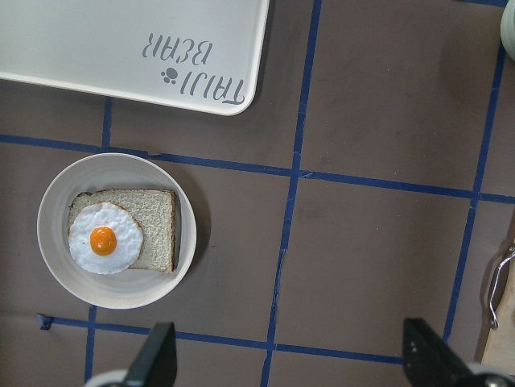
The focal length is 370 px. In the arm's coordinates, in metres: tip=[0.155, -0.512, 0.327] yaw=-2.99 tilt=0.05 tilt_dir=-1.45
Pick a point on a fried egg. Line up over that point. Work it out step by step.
Fried egg: at (106, 235)
Spot straight below the gripper: (269, 222)
Error right in the picture ≈ -0.198 m
Error up in the picture ≈ -0.007 m
Picture right, in the arm's axes = (cos(yaw), sin(yaw)) = (cos(-2.99), sin(-2.99)) = (-0.989, -0.151)
Picture up, in the arm's axes = (-sin(yaw), cos(yaw)) = (0.151, -0.989)
Move = error right · picture right + error up · picture up = -0.198 · (-0.989, -0.151) + (-0.007) · (0.151, -0.989) = (0.195, 0.037) m
Target = tip + move = (0.155, -0.512) + (0.195, 0.037) = (0.350, -0.475) m
Length of the move = √(0.195² + 0.037²) = 0.198 m
Lined up already (within 0.02 m)? 0.198 ≥ 0.02, so no
